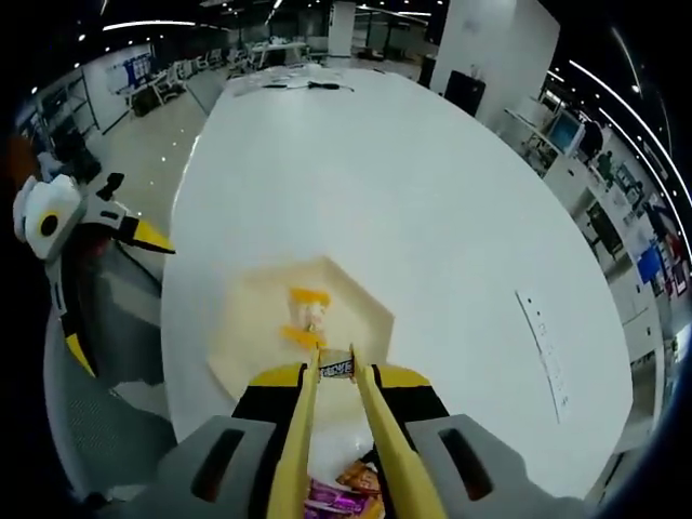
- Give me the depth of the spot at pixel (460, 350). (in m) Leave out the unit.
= 0.270
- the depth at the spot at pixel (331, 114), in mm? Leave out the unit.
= 609
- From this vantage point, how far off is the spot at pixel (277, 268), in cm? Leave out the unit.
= 27.8
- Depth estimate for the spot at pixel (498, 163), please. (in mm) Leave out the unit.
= 580
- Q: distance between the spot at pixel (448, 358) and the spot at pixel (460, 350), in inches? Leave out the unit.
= 0.9
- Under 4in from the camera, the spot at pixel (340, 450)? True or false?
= False.
